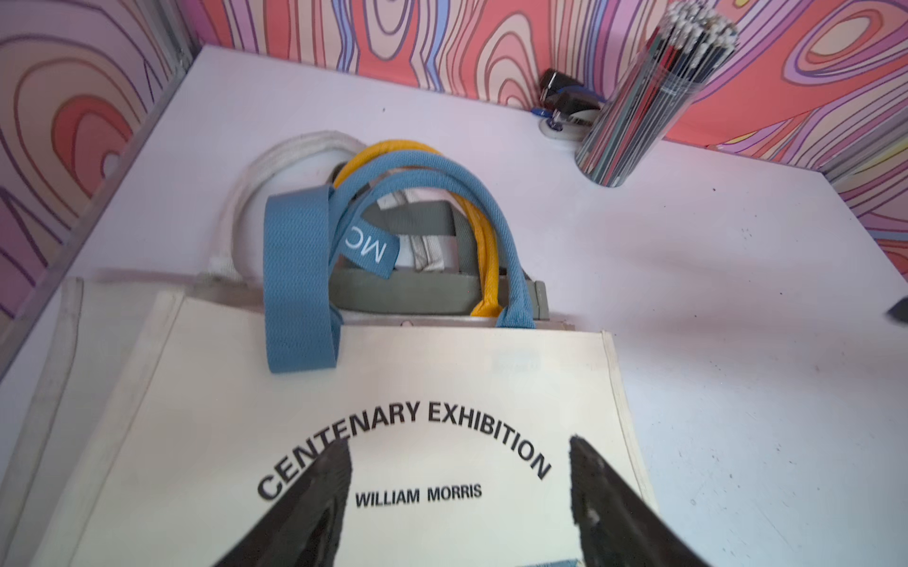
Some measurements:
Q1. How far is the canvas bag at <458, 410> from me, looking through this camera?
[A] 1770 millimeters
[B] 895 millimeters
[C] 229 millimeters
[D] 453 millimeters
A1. [C] 229 millimeters

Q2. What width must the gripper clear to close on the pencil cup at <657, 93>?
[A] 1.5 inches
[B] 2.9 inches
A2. [B] 2.9 inches

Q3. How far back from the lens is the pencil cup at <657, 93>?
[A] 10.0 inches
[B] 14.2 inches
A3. [B] 14.2 inches

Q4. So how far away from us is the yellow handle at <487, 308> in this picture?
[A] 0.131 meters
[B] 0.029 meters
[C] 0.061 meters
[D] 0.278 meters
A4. [D] 0.278 meters

